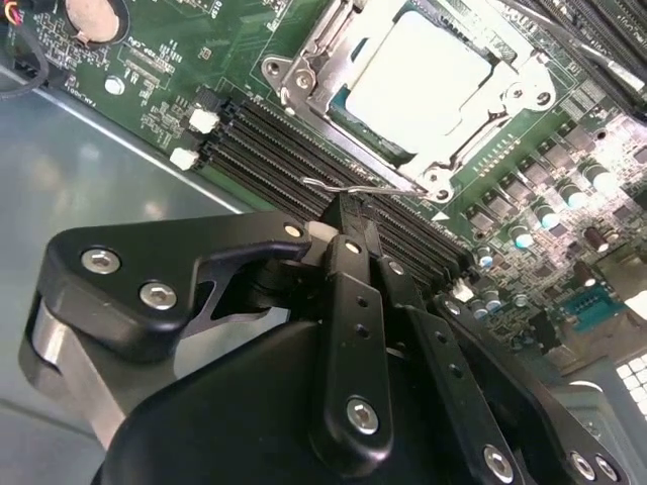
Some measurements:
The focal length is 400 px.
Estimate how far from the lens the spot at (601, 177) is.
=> It's 0.17 meters away.
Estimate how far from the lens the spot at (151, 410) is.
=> It's 0.06 meters away.
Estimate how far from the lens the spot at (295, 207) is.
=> It's 0.20 meters away.
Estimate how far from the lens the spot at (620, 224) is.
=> It's 0.19 meters away.
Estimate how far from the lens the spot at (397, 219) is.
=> It's 0.20 meters away.
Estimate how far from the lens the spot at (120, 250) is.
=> It's 0.07 meters away.
